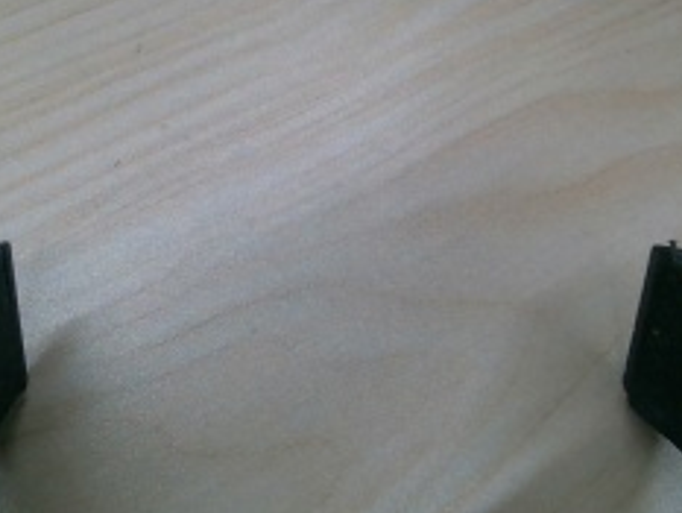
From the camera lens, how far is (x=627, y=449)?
9.9cm

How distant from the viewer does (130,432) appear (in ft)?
0.304

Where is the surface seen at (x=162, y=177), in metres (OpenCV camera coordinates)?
(-0.032, -0.014, 0.111)

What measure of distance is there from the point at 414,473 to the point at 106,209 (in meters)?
0.066

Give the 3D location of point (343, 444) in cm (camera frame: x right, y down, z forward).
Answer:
(0.0, 2.8, 9.5)

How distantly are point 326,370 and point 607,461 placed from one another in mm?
43

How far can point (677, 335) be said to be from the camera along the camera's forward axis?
0.083m

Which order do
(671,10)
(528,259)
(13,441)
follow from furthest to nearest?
(671,10), (528,259), (13,441)

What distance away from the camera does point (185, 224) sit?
0.108m

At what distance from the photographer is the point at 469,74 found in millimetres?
126

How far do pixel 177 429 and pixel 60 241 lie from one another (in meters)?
0.038

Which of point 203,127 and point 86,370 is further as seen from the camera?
point 203,127

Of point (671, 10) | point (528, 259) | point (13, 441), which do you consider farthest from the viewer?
point (671, 10)

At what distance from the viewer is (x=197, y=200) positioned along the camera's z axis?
0.110 metres

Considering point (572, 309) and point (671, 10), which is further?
point (671, 10)

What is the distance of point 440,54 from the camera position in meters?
0.128

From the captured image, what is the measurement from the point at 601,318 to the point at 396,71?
0.190 ft

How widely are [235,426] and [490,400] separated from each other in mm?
39

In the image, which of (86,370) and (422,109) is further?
(422,109)

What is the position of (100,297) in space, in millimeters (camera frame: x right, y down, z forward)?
(-40, 7, 101)

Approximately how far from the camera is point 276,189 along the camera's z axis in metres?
0.112

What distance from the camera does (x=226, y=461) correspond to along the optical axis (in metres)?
0.093
